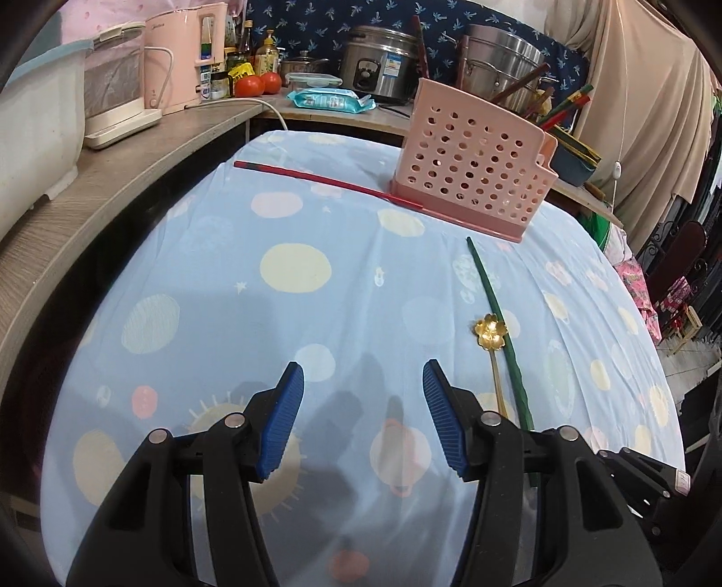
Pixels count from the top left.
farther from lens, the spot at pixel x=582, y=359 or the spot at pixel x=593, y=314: The spot at pixel x=593, y=314
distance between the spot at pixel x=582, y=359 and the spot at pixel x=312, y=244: 27 centimetres
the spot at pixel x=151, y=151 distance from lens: 23 centimetres
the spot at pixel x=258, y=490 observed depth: 10 centimetres
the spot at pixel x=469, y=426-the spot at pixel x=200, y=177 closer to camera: The spot at pixel x=469, y=426
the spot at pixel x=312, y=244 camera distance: 22 centimetres
